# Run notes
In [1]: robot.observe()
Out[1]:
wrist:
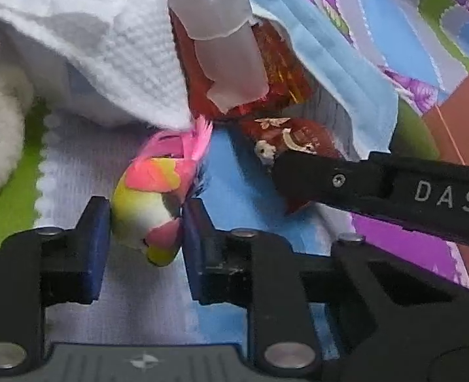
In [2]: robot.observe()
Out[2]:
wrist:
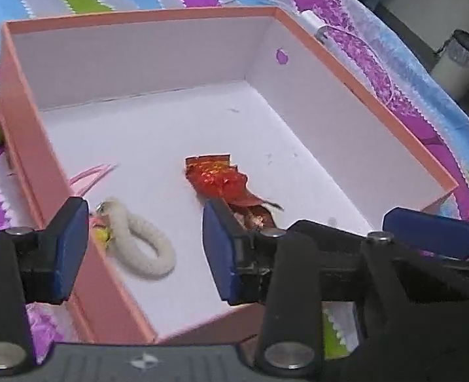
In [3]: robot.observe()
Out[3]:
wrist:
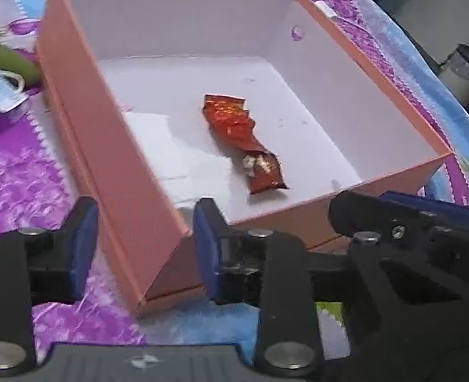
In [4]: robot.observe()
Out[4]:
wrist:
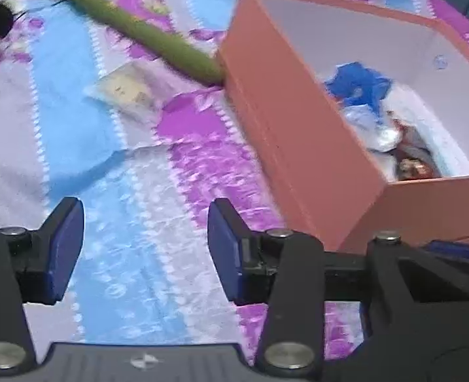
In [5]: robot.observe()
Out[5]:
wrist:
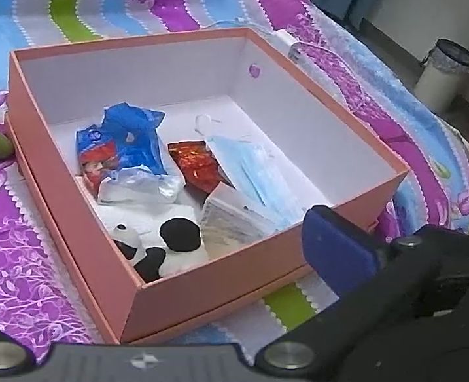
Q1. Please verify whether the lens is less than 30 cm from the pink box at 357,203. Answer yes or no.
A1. No.

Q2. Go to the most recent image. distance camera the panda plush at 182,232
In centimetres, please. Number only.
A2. 42.8

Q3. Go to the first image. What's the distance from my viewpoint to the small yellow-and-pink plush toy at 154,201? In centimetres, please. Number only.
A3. 14.9

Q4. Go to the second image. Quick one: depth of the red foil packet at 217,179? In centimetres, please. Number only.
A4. 48.2

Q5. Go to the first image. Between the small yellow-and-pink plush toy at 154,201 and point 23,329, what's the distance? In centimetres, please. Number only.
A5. 8.4

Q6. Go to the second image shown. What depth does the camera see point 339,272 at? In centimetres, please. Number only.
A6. 10.4

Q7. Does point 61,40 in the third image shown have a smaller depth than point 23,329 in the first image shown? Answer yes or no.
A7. No.

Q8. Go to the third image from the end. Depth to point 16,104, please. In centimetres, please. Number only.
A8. 42.2

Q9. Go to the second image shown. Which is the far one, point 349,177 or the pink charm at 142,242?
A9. point 349,177

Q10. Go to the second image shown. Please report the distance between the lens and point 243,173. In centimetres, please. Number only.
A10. 50.0

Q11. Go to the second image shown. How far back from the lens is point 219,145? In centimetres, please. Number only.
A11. 54.9

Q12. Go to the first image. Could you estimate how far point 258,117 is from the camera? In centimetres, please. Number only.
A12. 24.3

